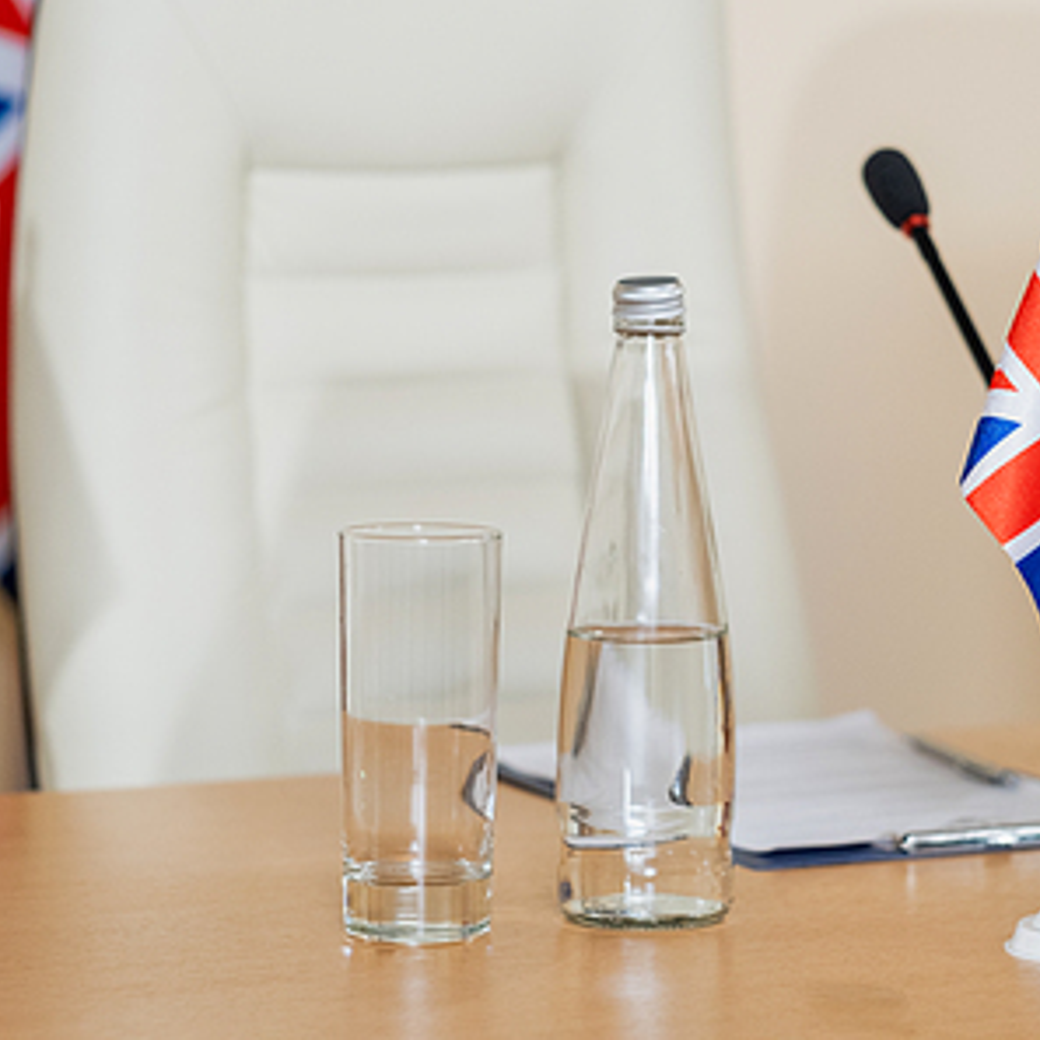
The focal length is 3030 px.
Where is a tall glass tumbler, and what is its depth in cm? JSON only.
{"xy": [418, 730], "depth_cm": 104.8}
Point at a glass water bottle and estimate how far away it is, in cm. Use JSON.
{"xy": [649, 656], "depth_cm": 107.2}
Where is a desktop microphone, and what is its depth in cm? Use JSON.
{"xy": [915, 222], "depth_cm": 124.3}
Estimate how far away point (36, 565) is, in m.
1.55
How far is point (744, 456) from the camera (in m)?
1.68
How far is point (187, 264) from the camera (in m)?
1.59
